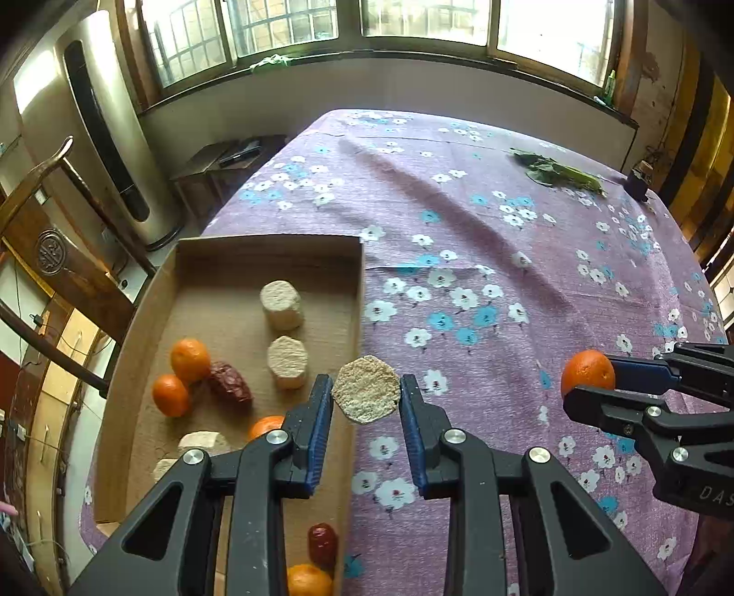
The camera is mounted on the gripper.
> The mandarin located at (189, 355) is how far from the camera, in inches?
7.3 in.
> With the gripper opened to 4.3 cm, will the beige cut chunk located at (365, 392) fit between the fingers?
Yes.
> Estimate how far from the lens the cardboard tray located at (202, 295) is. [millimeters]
254 mm.
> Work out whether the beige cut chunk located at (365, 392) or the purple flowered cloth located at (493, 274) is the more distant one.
The purple flowered cloth.
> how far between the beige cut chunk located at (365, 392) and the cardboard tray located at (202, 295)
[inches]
8.8 in.
